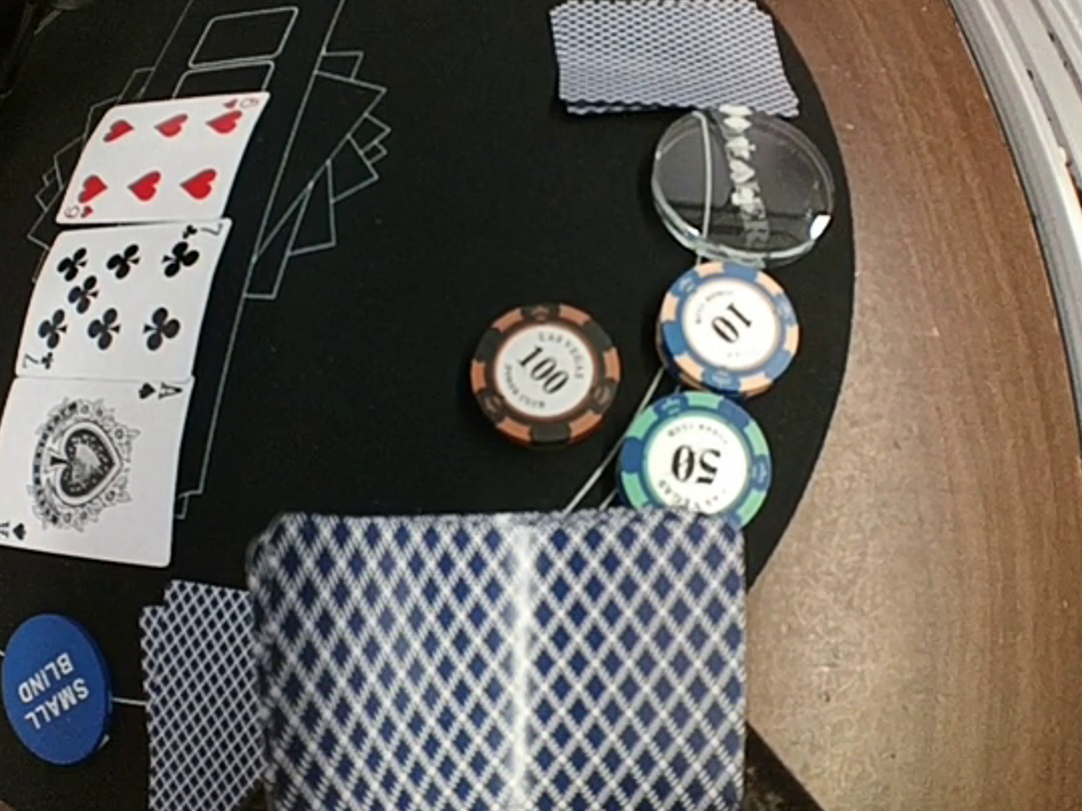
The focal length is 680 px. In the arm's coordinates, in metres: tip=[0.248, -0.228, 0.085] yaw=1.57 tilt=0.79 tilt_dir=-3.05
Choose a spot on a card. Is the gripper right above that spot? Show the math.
Card: at (87, 451)
Going straight down, the gripper lands at: (529, 737)
Offset right in the image ~ -0.152 m
Offset up in the image ~ 0.063 m
Image right, in the arm's axes = (cos(yaw), sin(yaw)) = (cos(1.57), sin(1.57)) = (0.001, 1.000)
Image up, in the arm's axes = (-sin(yaw), cos(yaw)) = (-1.000, 0.001)
Move = offset right * image right + offset up * image up = -0.152 * (0.001, 1.000) + 0.063 * (-1.000, 0.001) = (-0.063, -0.152) m
Target = tip + move = (0.248, -0.228) + (-0.063, -0.152) = (0.185, -0.380) m
Length of the move = sqrt((-0.063)**2 + (-0.152)**2) = 0.165 m
Lined up (within 0.02 m)? 0.165 >= 0.02, so no
